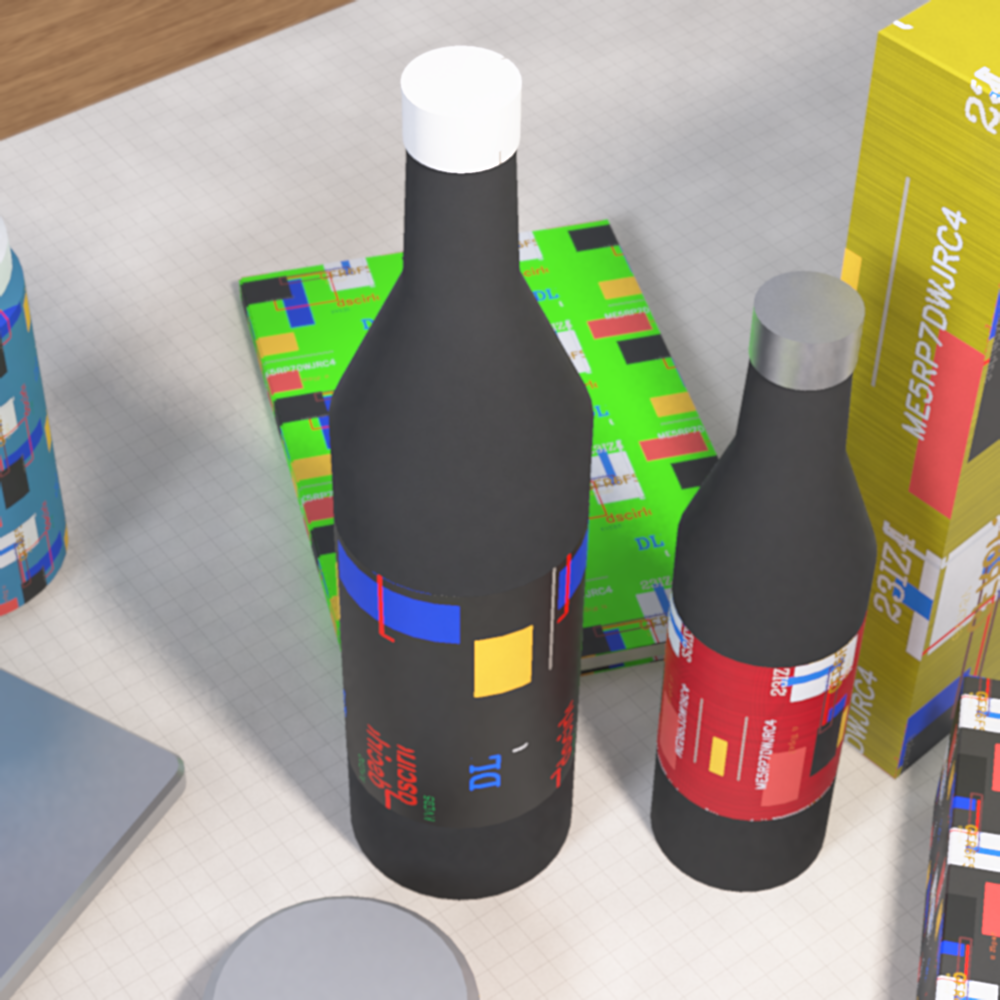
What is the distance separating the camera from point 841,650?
0.711 meters

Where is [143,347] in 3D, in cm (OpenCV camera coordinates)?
(-14.6, -6.2, 97.2)

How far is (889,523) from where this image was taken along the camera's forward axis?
75.1cm

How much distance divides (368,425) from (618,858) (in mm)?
215

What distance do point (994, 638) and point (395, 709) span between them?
222mm

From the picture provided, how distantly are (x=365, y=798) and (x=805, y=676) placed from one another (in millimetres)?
155

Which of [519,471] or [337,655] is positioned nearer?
[519,471]

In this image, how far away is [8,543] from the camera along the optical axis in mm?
840

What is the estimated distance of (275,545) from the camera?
895mm

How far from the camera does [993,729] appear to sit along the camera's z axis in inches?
29.48

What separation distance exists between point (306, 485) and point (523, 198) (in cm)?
20.7

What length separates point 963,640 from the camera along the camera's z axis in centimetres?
79.3

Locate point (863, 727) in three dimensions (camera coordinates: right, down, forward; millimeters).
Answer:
(125, 78, 819)

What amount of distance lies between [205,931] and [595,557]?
0.675 ft

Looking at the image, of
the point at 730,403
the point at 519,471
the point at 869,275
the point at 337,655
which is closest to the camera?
the point at 519,471

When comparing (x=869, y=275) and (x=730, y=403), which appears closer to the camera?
(x=869, y=275)

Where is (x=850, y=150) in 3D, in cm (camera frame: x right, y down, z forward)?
(15.8, -15.7, 107.0)

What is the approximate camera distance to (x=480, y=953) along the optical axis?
0.770 m

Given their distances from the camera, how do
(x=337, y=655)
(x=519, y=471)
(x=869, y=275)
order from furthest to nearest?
1. (x=337, y=655)
2. (x=869, y=275)
3. (x=519, y=471)

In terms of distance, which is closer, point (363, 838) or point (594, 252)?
point (363, 838)

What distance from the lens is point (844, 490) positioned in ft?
2.231

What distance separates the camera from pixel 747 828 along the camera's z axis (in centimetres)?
76.2

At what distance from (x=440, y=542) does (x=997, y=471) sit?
0.186m
